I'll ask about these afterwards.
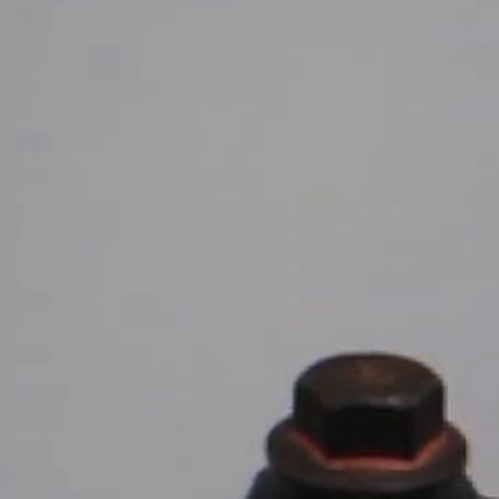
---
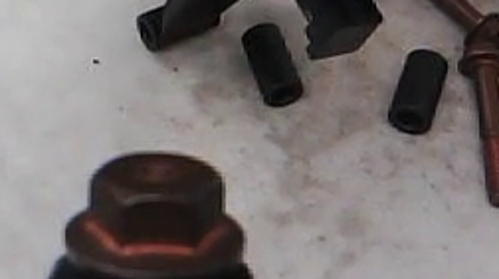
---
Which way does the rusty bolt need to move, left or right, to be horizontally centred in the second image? right
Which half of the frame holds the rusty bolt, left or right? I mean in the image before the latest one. right
